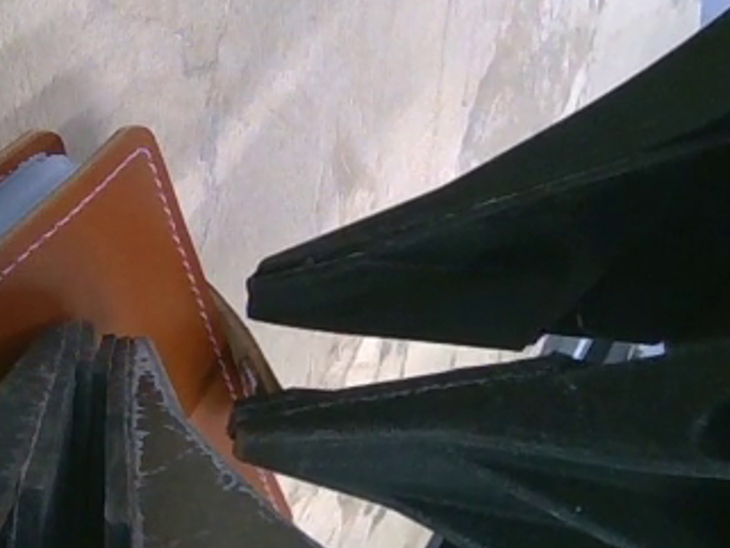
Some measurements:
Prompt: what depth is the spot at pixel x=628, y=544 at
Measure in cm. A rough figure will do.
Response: about 16 centimetres

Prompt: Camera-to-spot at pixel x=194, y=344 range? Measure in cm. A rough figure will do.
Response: about 17 centimetres

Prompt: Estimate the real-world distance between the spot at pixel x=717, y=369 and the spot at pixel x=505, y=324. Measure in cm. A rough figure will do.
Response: about 6 centimetres

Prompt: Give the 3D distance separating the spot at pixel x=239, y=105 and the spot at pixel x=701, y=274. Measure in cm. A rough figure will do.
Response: about 10 centimetres

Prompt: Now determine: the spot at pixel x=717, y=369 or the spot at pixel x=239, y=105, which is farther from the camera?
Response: the spot at pixel x=239, y=105

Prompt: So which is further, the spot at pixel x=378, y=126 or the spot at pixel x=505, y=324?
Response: the spot at pixel x=378, y=126

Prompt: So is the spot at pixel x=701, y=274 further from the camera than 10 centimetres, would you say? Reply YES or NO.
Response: YES

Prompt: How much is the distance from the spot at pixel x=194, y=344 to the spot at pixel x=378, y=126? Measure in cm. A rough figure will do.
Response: about 13 centimetres

